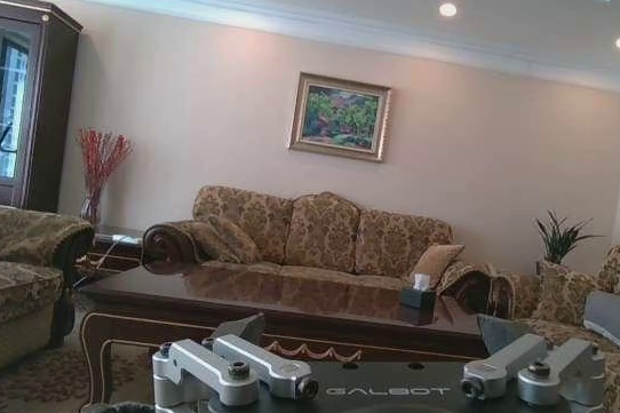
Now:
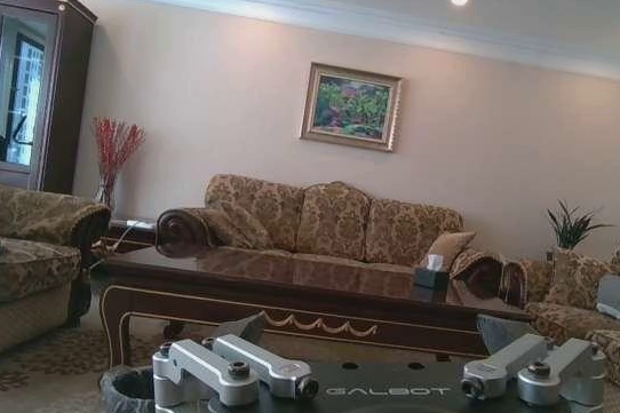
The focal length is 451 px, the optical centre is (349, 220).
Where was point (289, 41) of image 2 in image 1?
[278, 51]
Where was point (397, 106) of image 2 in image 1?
[386, 116]
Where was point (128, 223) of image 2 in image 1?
[114, 238]
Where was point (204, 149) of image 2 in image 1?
[192, 159]
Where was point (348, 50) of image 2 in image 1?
[337, 60]
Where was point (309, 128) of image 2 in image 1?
[298, 139]
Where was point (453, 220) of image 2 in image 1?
[442, 231]
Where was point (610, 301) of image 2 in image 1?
[596, 318]
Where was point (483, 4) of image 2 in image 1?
[473, 15]
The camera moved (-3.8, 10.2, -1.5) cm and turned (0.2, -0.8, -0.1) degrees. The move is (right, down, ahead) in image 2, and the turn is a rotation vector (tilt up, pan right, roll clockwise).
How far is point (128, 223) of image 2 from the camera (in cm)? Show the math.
Same point in image 1: (114, 238)
Lens distortion: small
Without the rotation = (114, 238) rotated by (-0.2, 0.8, 0.1) degrees = (122, 239)
Shift in y = 239 - 223 = 16 px
Pixels from centre = 239 - 220 = 19 px
Depth = (focal length × move down - pixels from centre × move ahead) / shift = (451 × 10.2 - 19 × (-1.5)) / 16 = (4600.2 - (-28.5)) / 16 = 4628.7 / 16 = 289.3 cm
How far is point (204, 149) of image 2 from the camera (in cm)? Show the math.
Same point in image 1: (192, 159)
Lens distortion: small
Without the rotation = (192, 159) rotated by (-0.2, 0.8, 0.1) degrees = (199, 161)
Shift in y = 161 - 149 = 12 px
Pixels from centre = 161 - 220 = -59 px
Depth = (focal length × move down - pixels from centre × move ahead) / shift = (451 × 10.2 - (-59) × (-1.5)) / 12 = (4600.2 - 88.5) / 12 = 4511.7 / 12 = 376.0 cm
